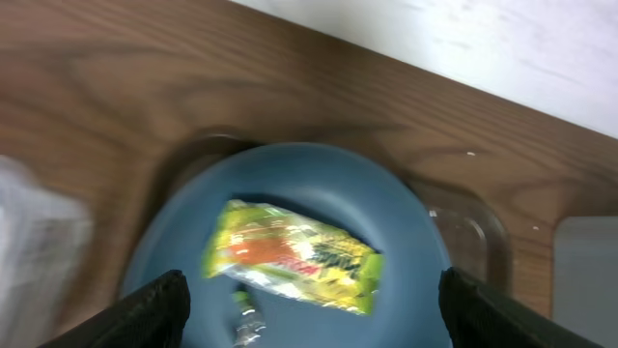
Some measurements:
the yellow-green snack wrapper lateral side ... left
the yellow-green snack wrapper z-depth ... 21.2cm
